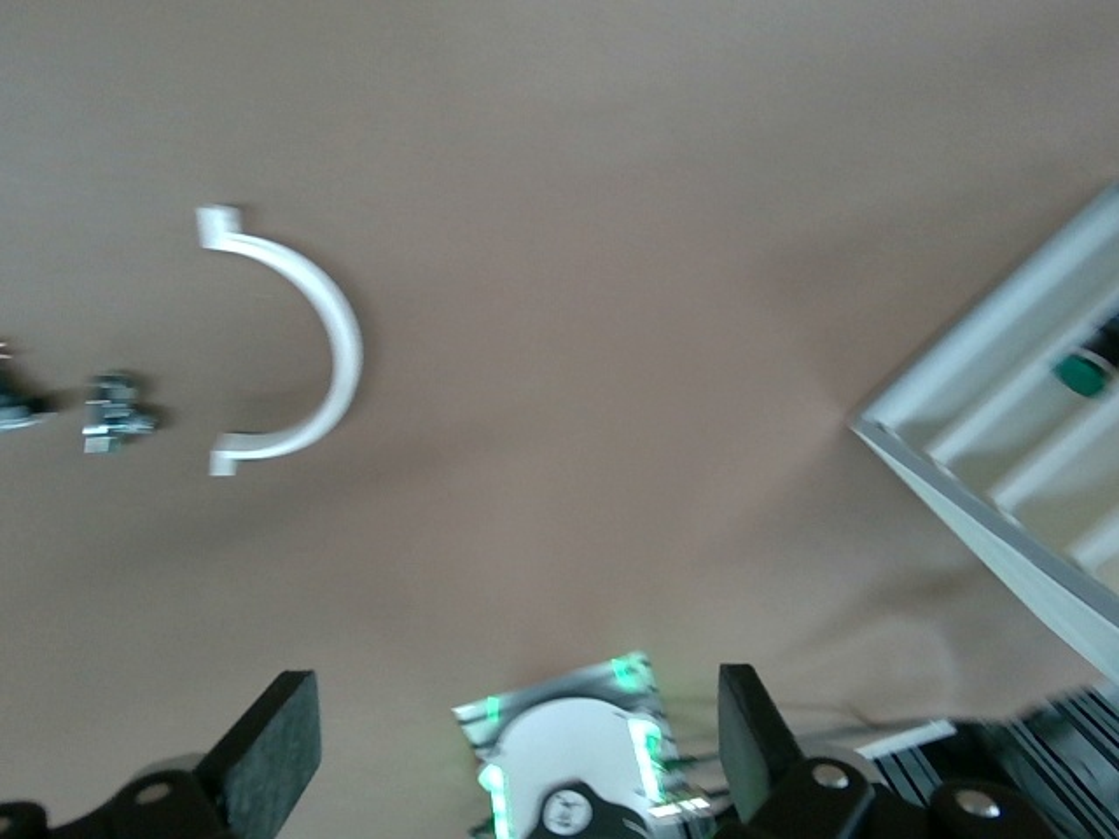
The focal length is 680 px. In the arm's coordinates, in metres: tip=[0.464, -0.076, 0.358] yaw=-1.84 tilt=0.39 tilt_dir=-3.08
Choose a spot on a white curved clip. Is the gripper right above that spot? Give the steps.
White curved clip: pixel (219, 222)
Going straight down, the gripper lands at: (479, 292)
Offset right in the picture ≈ -0.163 m
Offset up in the picture ≈ 0.059 m
Picture right, in the arm's axes = (cos(yaw), sin(yaw)) = (cos(-1.84), sin(-1.84)) = (-0.266, -0.964)
Picture up, in the arm's axes = (-sin(yaw), cos(yaw)) = (0.964, -0.266)
Move = offset right × picture right + offset up × picture up = -0.163 × (-0.266, -0.964) + 0.059 × (0.964, -0.266) = (0.100, 0.141) m
New position = tip + move = (0.464, -0.076) + (0.100, 0.141) = (0.564, 0.065) m
Distance to move = √(0.100² + 0.141²) = 0.173 m
Lined up (within 0.02 m)? 0.173 ≥ 0.02, so no
